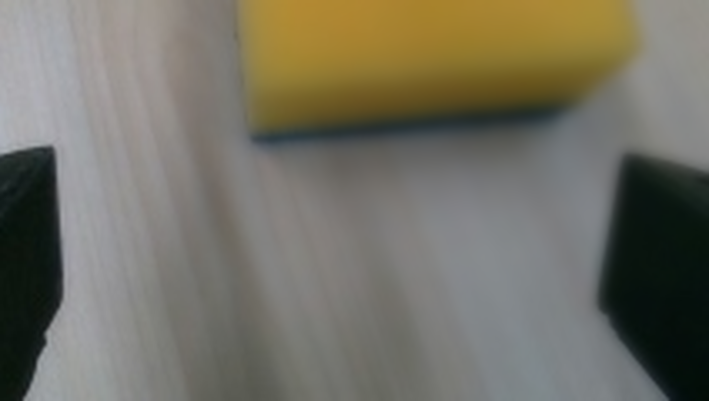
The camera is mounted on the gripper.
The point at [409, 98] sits thirteen centimetres from the camera.
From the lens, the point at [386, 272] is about fifteen centimetres away.
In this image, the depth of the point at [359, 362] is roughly fifteen centimetres.
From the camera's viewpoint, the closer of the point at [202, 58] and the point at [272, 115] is the point at [272, 115].
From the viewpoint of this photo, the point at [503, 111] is fifteen centimetres away.
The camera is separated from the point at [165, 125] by fifteen centimetres.
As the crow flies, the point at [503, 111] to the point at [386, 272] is four centimetres.
